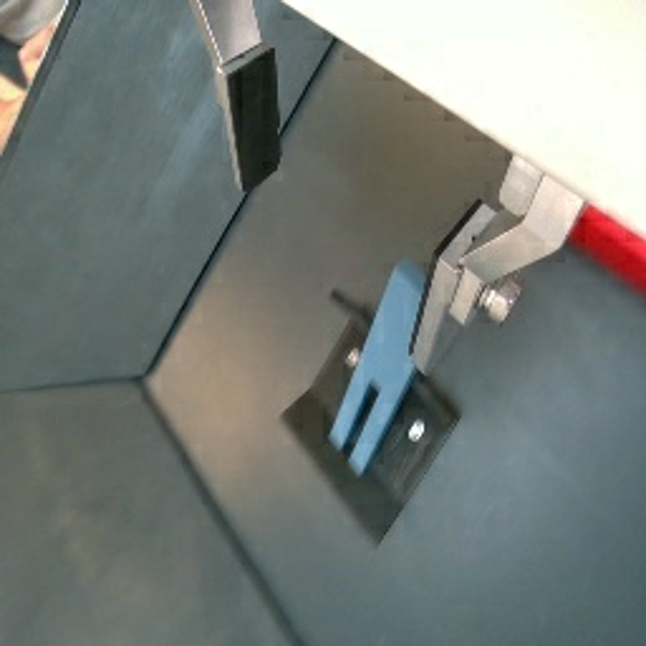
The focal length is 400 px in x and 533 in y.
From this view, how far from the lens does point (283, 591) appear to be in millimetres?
389

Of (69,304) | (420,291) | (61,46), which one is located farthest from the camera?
(69,304)

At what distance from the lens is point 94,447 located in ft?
1.422

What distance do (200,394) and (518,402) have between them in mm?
325

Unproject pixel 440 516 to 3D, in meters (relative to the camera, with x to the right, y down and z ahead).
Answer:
(0.108, 0.126, 0.341)

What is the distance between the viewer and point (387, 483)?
0.353 meters

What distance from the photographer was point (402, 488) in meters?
0.348

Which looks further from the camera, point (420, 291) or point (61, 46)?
point (61, 46)

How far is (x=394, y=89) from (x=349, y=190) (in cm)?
8.7

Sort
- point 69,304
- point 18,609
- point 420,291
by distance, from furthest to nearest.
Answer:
point 69,304 → point 18,609 → point 420,291

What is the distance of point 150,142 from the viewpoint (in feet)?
1.347

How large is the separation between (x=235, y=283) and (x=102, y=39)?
8.66 inches

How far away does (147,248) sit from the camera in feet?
1.438

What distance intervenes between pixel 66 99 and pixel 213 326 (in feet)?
0.730

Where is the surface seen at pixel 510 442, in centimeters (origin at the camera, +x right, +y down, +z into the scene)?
(16.2, 7.5, 32.5)

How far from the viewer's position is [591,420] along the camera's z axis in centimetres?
30.5

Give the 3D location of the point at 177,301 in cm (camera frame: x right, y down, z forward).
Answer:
(-16.1, -1.9, 46.1)

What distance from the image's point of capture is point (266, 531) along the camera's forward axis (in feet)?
1.319

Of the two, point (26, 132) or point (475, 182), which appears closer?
point (475, 182)

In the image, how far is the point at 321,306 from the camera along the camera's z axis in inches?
15.81

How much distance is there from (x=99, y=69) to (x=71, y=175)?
85 millimetres

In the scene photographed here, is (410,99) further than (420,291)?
Yes

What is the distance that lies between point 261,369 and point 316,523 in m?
0.130
